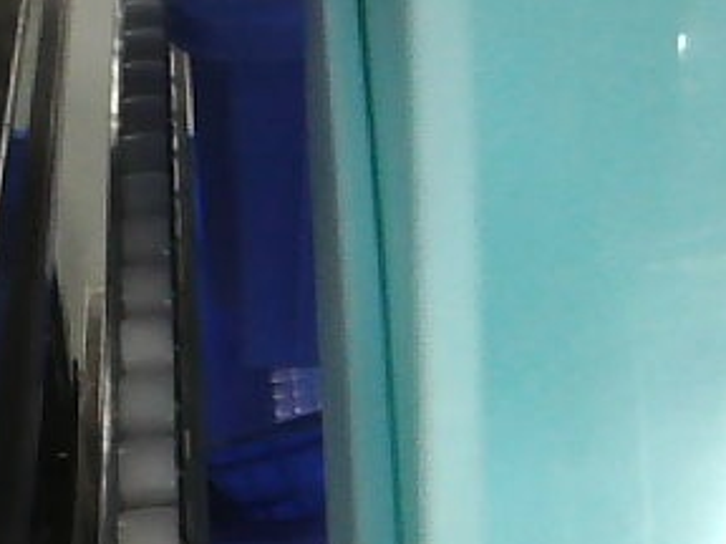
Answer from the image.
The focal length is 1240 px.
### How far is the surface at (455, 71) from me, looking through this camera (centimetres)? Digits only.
9.5

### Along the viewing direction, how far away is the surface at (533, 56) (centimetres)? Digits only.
20.7

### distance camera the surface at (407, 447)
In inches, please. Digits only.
3.7

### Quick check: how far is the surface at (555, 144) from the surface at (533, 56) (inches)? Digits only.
0.6

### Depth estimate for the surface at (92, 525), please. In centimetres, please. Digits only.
45.6

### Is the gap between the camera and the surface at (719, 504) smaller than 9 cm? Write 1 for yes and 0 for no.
0

